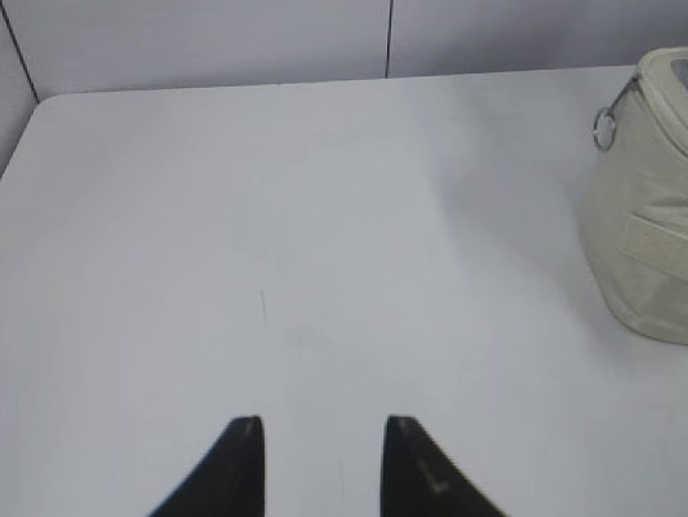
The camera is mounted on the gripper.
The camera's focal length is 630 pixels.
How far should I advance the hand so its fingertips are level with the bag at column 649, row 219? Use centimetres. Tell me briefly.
It's 29.7 cm.
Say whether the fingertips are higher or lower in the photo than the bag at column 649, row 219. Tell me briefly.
In the photo, the fingertips appear lower than the bag at column 649, row 219.
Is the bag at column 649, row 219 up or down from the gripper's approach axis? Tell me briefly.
Move the gripper down.
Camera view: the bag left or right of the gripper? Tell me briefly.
Right!
